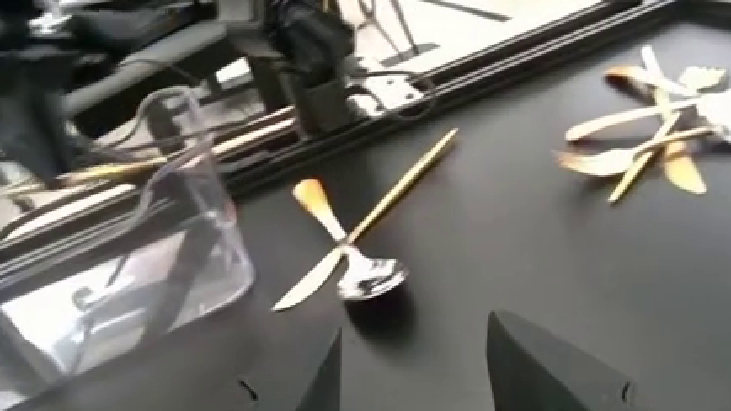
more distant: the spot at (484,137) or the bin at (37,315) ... the spot at (484,137)
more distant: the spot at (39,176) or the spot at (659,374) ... the spot at (39,176)
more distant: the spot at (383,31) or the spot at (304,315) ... the spot at (383,31)
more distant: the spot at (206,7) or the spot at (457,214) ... the spot at (206,7)
